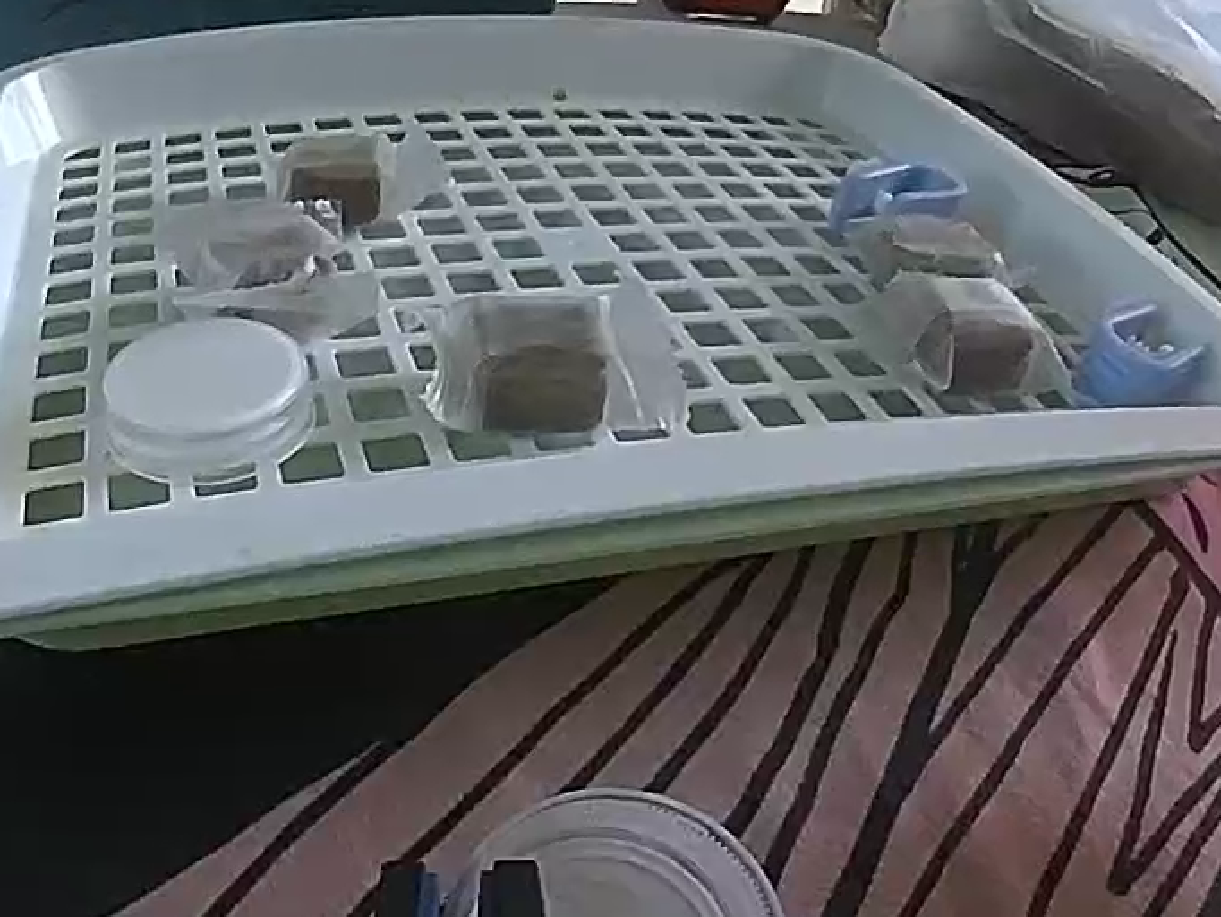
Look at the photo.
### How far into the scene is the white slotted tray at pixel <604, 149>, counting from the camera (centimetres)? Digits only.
31.3

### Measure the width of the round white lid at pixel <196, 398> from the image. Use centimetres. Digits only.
3.7

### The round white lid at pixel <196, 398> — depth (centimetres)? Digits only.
19.0

